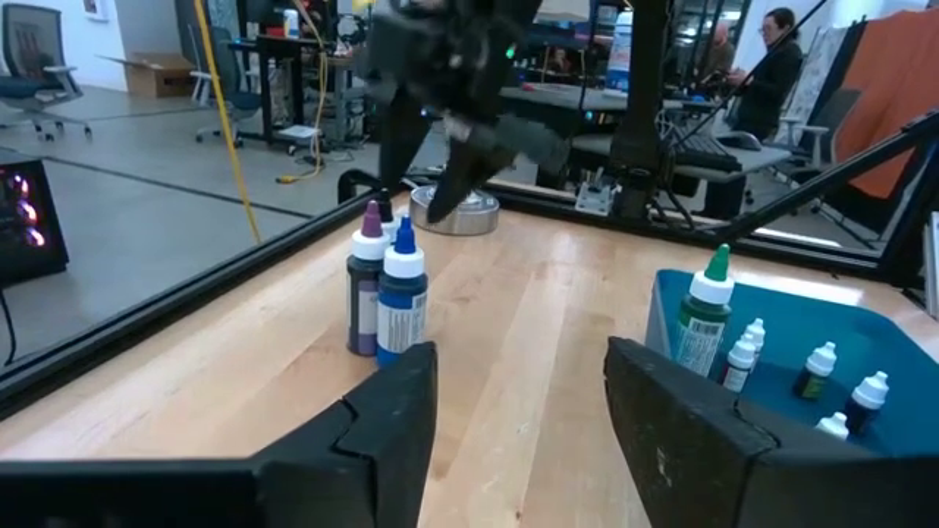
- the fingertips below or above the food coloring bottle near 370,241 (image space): Below
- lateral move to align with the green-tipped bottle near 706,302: Right by 0.150 m
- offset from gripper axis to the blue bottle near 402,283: Left by 0.059 m; down by 0.064 m
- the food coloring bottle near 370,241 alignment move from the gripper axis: Left by 0.084 m; down by 0.041 m
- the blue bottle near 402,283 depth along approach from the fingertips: 0.202 m
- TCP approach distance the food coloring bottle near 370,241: 0.225 m
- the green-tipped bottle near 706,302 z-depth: 0.326 m
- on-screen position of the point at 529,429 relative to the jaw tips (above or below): Below
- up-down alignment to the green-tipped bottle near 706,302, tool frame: Down by 0.078 m
